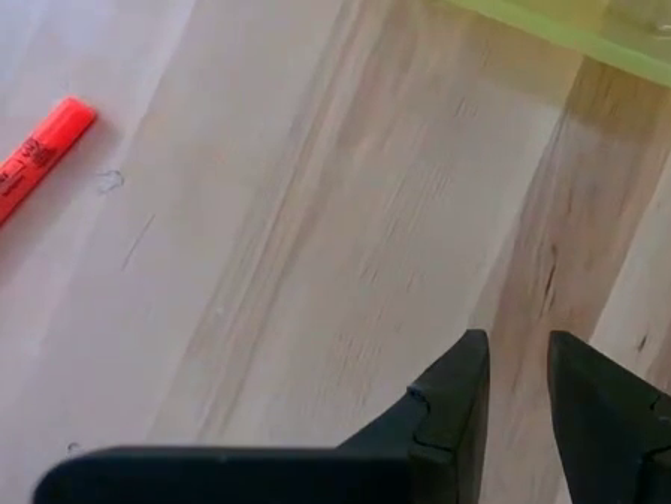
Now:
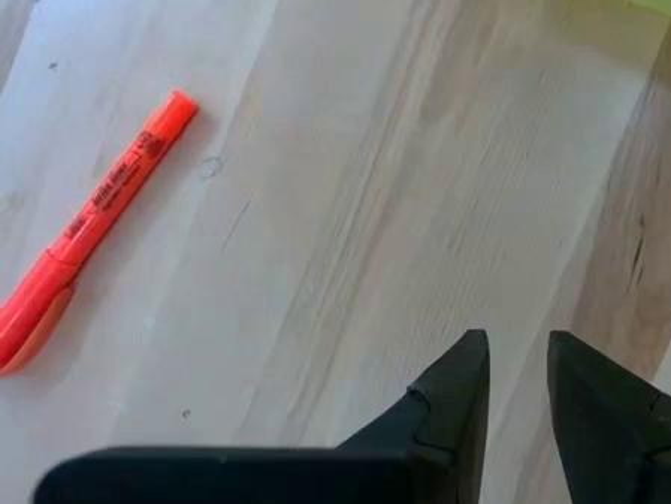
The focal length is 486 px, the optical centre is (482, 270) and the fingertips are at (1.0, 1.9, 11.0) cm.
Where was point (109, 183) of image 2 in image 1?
out of view
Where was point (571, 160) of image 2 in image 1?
[488, 188]
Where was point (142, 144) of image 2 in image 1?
[28, 152]
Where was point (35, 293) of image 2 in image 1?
out of view
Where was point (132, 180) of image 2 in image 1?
[14, 190]
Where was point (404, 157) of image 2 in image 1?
[321, 180]
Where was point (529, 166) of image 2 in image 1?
[447, 193]
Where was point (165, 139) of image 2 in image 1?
[56, 149]
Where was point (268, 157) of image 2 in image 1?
[175, 174]
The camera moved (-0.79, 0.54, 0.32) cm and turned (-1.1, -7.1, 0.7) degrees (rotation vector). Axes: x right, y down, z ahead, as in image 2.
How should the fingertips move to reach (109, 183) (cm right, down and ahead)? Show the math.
Match in image 1: out of view, so can't triangulate
Depth by eye ≈ 17.5 cm
Right of the camera ≈ -13.6 cm
Down from the camera ≈ -3.2 cm
From the fingertips = (right, down, depth) − fingertips = (-13.6, -3.2, 17.5) − (1.0, 1.9, 11.0) = (-14.6, -5.1, 6.5) cm
Between the fingers? no
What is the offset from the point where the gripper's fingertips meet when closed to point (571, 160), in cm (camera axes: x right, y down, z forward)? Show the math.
Match in image 1: (488, 188)
Lens distortion: small
Without the rotation = (488, 188) rotated by (1.1, 7.1, -0.7) degrees = (548, 177)
Parallax in x = 548 − 571 = -23 px
Pixels from centre = 548 − 482 = 66 px
Depth = (focal length × move right − pixels from centre × move ahead) ÷ parallax = (486 × (-0.79) − 66 × 0.32) ÷ (-23) = (-383.94 − 21.12) ÷ (-23) = -405.06 ÷ (-23) = 17.6 cm
Right of the camera = (x − centre x) × depth ÷ focal length = (571 − 482) × 17.6 ÷ 486 = 3.2 cm
Down from the camera = (y − centre y) × depth ÷ focal length = (160 − 270) × 17.6 ÷ 486 = -4.0 cm
From the fingertips = (right, down, depth) − fingertips = (3.2, -4.0, 17.6) − (1.0, 1.9, 11.0) = (2.2, -5.9, 6.6) cm
Between the fingers? no
